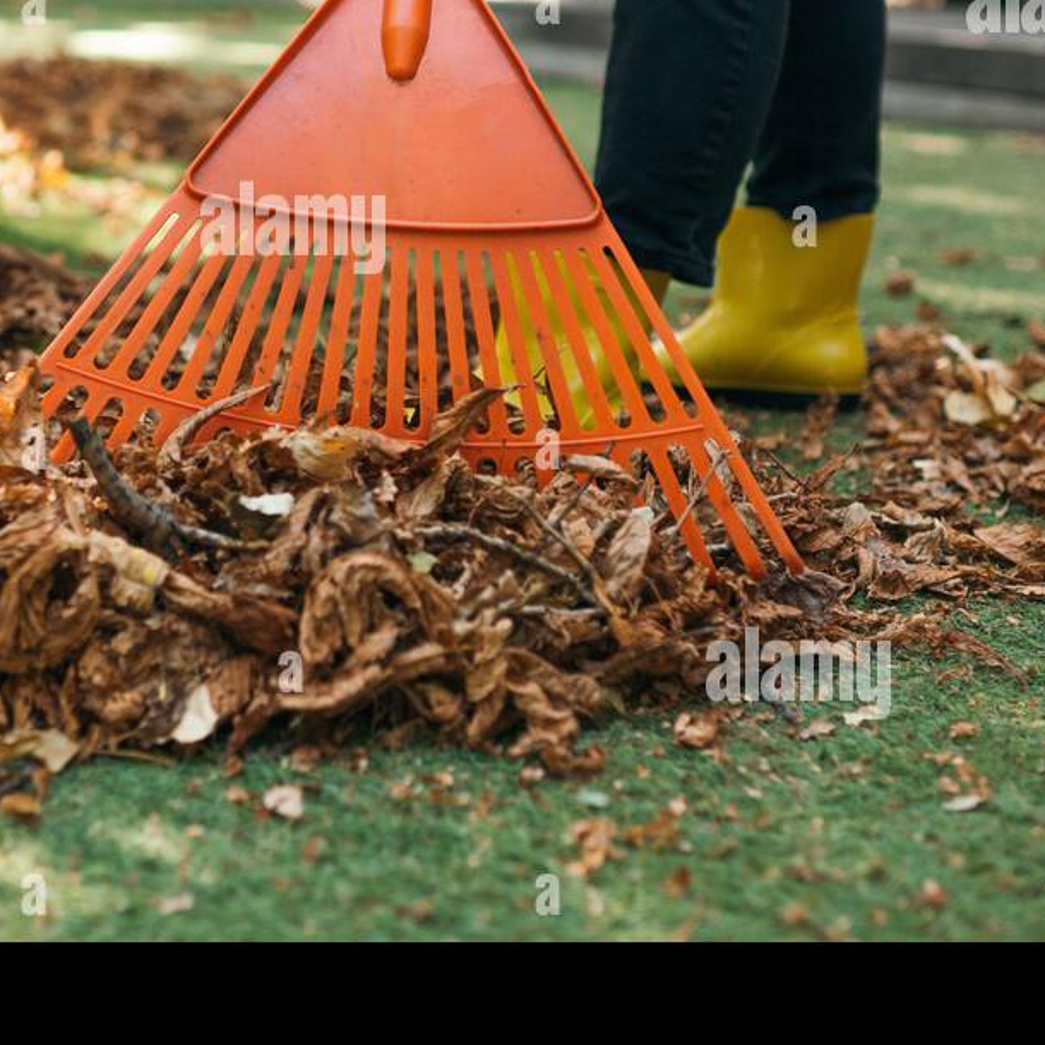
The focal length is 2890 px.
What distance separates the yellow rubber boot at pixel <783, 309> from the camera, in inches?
It's about 100.7 in away.
